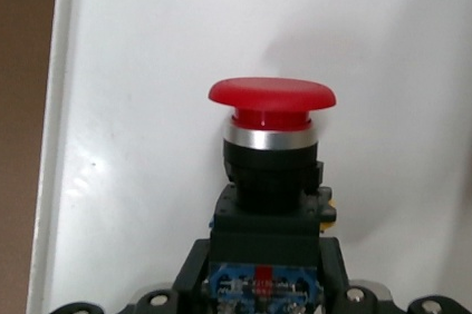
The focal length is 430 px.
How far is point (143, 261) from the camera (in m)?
0.177
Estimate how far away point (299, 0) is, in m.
0.166
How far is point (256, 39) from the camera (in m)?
0.167
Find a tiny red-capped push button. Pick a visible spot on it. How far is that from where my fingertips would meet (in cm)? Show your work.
Where the fingertips would meet: at (266, 261), depth: about 16.4 cm
Tiny red-capped push button: at (268, 102), depth: about 12.4 cm
Forward = object depth - fingertip depth = 12.4 - 16.4 = -4.0 cm
Right of the fingertips: about 0.3 cm
Down from the fingertips: about -6.0 cm
Total distance = sqrt(forward^2 + right^2 + down^2) = sqrt((-4.0)^2 + 0.3^2 + (-6.0)^2) = 7.2 cm
